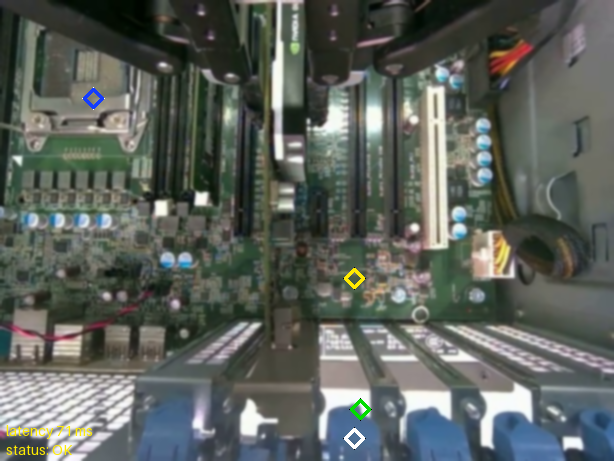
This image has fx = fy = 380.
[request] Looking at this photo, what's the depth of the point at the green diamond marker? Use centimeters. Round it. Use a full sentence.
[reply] Measured from the camera, the point at the green diamond marker is 9 cm away.
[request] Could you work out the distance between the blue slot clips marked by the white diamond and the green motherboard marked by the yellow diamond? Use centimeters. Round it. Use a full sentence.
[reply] The distance of the blue slot clips marked by the white diamond from the green motherboard marked by the yellow diamond is about 12 cm.
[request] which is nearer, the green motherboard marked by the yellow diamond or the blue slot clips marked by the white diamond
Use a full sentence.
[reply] Of the green motherboard marked by the yellow diamond and the blue slot clips marked by the white diamond, the camera is closer to the blue slot clips.
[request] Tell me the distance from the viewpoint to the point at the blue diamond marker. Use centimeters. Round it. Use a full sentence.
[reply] From the lens, the point at the blue diamond marker is about 21 cm away.
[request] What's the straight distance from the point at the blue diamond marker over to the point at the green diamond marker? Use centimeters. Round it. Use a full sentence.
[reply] A straight line from the point at the blue diamond marker to the point at the green diamond marker would be 22 cm long.
